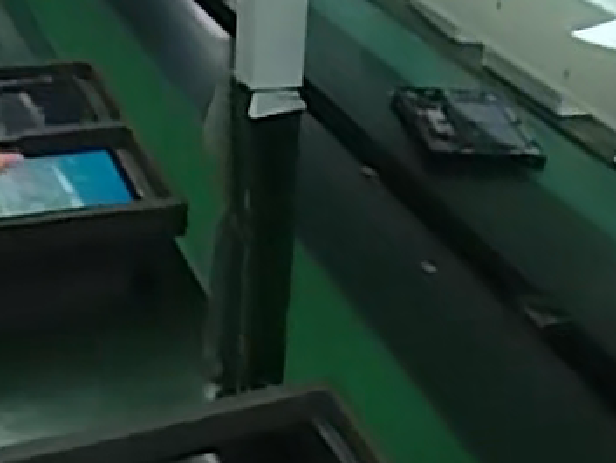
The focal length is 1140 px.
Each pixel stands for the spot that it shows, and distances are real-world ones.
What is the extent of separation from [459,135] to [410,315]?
0.394 meters

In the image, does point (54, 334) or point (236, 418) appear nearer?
point (236, 418)

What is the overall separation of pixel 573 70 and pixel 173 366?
61.4 cm

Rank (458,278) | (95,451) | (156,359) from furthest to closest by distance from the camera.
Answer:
(458,278), (156,359), (95,451)

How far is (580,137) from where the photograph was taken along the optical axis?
1.702 meters

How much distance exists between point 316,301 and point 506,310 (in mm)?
223

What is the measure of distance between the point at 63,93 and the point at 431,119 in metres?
0.540

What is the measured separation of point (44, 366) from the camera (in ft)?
3.517

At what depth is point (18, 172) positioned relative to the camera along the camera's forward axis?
1162 mm

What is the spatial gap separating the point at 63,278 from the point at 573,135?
898 millimetres

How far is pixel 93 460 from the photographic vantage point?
0.795m

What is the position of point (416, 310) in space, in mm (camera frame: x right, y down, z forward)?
(124, 90, 1304)

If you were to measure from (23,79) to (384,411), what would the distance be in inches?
27.43

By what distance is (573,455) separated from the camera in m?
1.014

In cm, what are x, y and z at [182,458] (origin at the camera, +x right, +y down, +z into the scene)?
(-8.6, 15.7, 80.7)

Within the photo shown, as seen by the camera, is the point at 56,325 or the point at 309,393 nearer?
the point at 309,393

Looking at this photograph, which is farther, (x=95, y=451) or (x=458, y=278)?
(x=458, y=278)

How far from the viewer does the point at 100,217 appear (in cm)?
108.6

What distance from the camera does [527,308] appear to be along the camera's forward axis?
1.192m

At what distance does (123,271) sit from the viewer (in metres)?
1.123

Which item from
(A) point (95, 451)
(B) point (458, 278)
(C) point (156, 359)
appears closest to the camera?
(A) point (95, 451)

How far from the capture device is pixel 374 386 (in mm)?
1055

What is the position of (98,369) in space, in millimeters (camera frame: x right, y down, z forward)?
(-189, 126, 1070)
